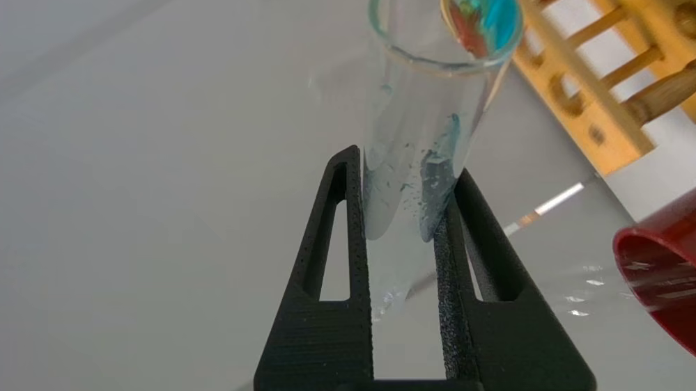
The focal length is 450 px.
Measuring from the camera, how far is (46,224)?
45.6cm

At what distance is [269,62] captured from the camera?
0.47 m

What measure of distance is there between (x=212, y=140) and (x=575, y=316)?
1.250 feet

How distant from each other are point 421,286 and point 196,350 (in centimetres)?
21.6

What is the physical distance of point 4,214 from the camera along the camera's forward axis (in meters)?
0.46

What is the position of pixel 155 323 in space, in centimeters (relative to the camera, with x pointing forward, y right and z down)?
(43.0, -18.2, 12.0)

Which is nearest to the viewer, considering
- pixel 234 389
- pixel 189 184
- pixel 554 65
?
pixel 554 65

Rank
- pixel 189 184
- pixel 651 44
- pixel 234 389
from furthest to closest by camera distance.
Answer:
pixel 189 184 > pixel 234 389 > pixel 651 44

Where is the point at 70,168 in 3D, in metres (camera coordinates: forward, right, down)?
(0.466, -0.287, -0.029)

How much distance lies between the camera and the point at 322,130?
0.45m

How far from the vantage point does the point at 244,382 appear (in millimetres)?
412

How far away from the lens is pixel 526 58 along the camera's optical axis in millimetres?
226

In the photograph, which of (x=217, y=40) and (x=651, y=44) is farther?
(x=217, y=40)

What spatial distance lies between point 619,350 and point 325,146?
321 mm

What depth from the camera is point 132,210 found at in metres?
0.45

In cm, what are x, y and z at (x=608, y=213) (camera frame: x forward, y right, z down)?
(41.0, 24.1, 1.7)

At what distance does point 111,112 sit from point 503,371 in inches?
19.80

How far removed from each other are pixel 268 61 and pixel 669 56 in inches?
13.97

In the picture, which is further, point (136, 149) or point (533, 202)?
point (136, 149)

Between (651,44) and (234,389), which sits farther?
(234,389)

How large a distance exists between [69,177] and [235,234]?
0.19 metres

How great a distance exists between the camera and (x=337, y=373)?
71mm

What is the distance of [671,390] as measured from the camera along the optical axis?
37.7 centimetres
